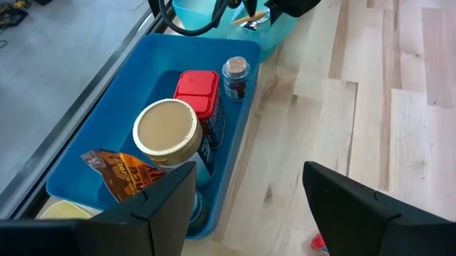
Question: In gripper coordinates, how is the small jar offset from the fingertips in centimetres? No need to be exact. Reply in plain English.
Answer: 0 centimeters left, 2 centimeters up and 21 centimeters forward to reach the small jar.

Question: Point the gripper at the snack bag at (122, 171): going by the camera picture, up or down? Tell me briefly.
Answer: The answer is down.

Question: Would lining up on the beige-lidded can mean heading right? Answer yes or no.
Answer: No

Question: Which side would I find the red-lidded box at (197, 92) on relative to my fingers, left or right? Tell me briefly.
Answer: Left, as far as I can tell.

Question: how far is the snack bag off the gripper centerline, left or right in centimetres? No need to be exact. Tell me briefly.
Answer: About 11 centimeters left, I think.

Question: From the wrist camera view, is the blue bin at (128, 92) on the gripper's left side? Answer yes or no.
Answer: Yes

